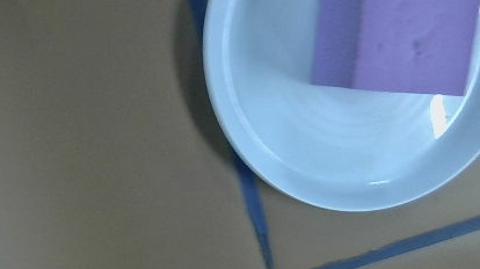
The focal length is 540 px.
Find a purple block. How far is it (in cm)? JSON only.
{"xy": [399, 23], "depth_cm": 25.2}
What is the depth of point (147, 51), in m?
0.317
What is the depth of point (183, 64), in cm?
31.7
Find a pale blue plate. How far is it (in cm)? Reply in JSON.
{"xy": [289, 160], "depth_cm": 33.1}
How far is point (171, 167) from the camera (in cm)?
33.2
